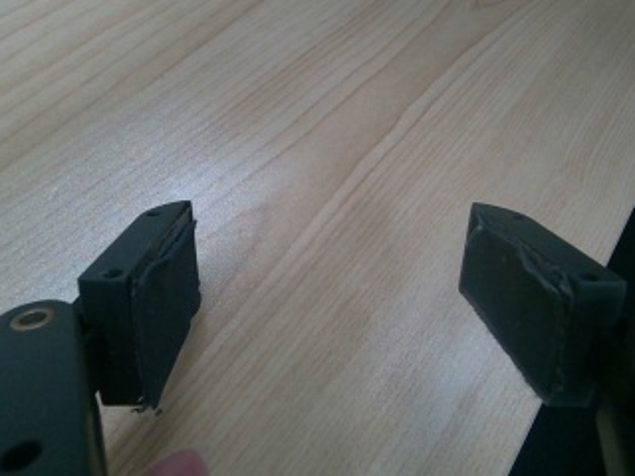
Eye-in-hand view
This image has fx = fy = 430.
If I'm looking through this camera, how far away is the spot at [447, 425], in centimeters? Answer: 12.1 cm
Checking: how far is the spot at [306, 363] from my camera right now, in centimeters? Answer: 11.6 cm
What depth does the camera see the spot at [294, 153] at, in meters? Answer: 0.139 m
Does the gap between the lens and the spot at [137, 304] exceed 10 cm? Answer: no
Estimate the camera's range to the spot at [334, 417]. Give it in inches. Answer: 4.5 in
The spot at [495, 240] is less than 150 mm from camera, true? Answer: yes
